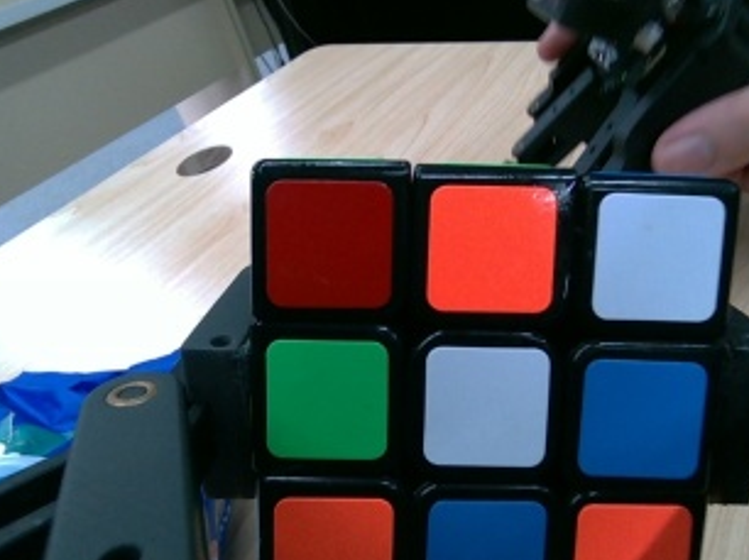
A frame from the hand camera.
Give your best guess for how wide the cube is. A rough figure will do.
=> 16 mm
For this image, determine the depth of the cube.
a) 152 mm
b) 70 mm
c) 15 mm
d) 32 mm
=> b
